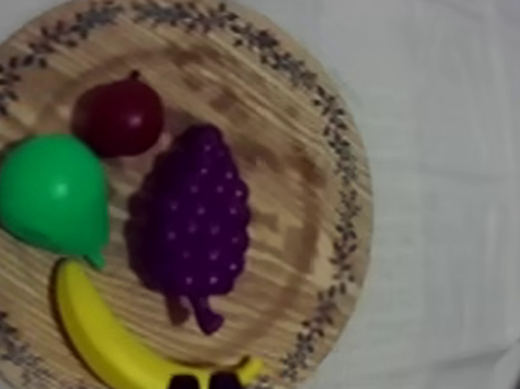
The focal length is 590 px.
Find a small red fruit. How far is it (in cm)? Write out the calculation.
Pixel: (119, 113)
Edges: (104, 84), (133, 155)
Apparent size = √((133 - 104)² + (155 - 84)²) = 77 px
True size ≈ 5.0 cm
Distance = focal length × true size / apparent size = 590 × 5.0 / 77 = 38.3 cm
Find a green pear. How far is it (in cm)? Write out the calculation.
Pixel: (53, 192)
Edges: (51, 134), (51, 251)
Apparent size = 251 - 134 = 117 px
True size ≈ 7.0 cm
Distance = focal length × true size / apparent size = 590 × 7.0 / 117 = 35.3 cm
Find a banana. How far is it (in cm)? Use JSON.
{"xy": [113, 343], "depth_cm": 35.4}
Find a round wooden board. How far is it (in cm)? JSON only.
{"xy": [302, 160], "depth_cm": 44.0}
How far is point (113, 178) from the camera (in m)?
0.40
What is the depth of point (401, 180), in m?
0.48
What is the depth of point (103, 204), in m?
0.35
